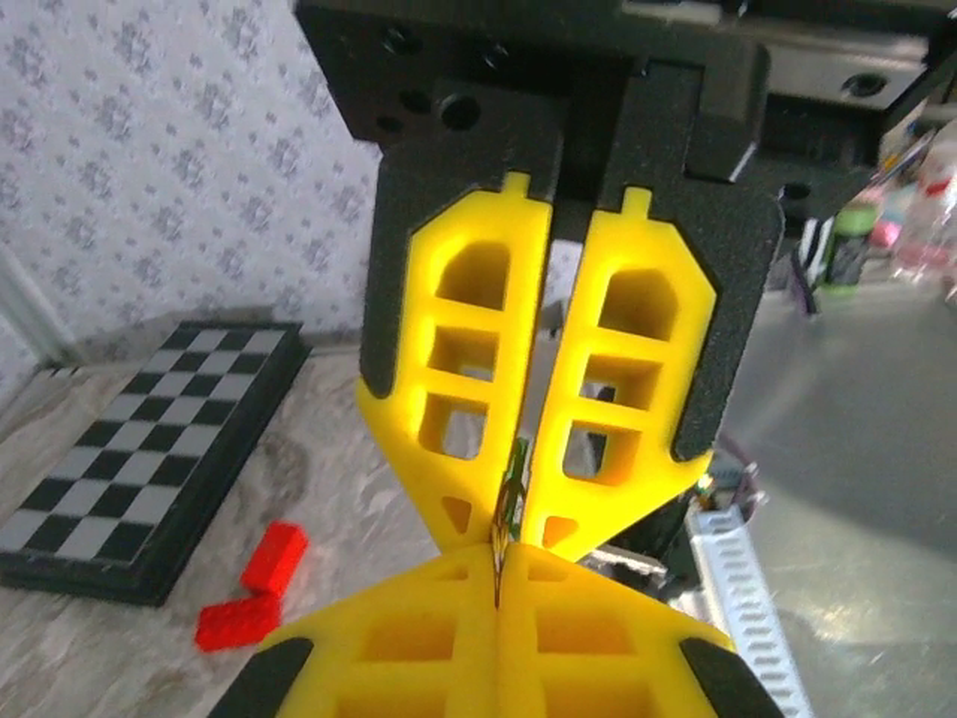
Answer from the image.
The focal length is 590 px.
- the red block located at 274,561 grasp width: 0.038 m
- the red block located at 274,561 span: 0.061 m
